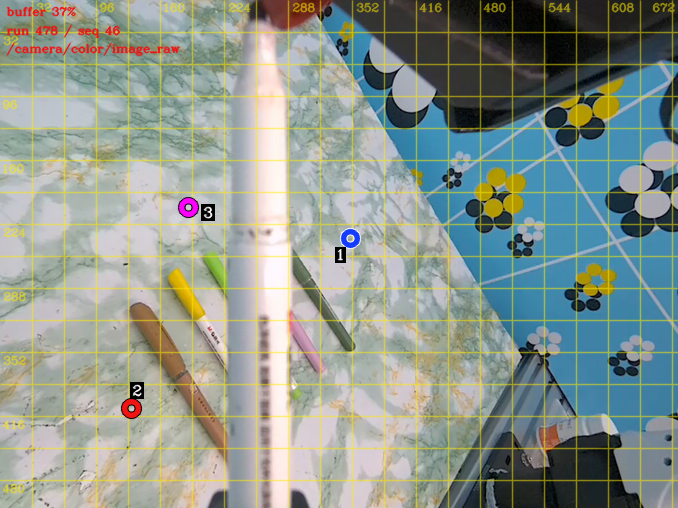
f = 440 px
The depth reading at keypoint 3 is 39 cm.
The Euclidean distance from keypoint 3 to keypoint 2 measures 18 cm.
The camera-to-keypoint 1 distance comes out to 55 cm.
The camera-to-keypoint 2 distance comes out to 28 cm.
